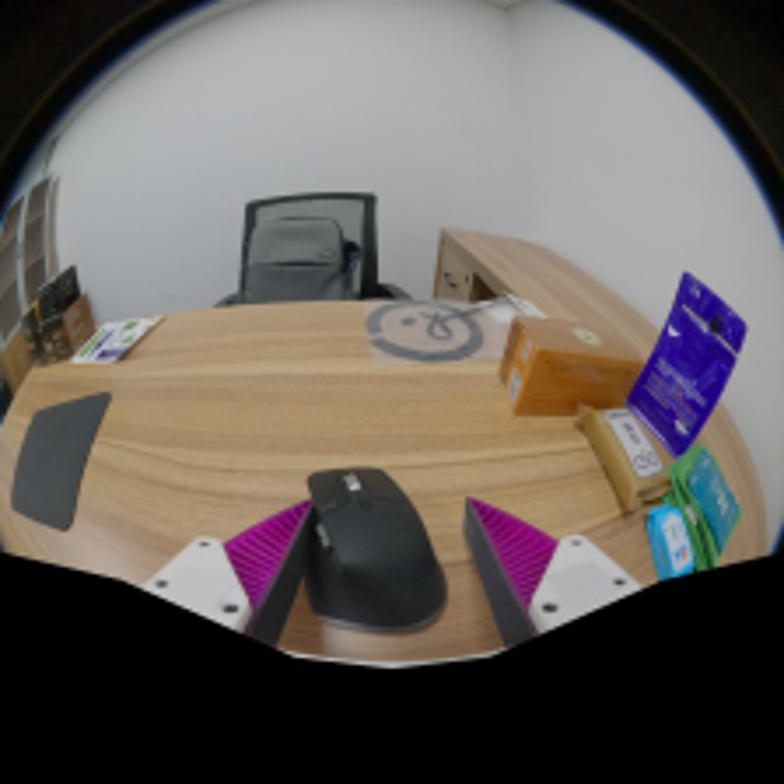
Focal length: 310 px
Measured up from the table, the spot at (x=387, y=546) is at 58mm.
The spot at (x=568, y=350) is 76mm above the table.
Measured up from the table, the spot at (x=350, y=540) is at 61mm.
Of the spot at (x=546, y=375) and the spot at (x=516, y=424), the spot at (x=516, y=424) is lower.
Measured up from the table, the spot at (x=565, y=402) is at 17mm.
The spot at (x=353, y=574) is 53mm above the table.
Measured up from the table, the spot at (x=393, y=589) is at 43mm.
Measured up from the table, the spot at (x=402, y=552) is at 55mm.
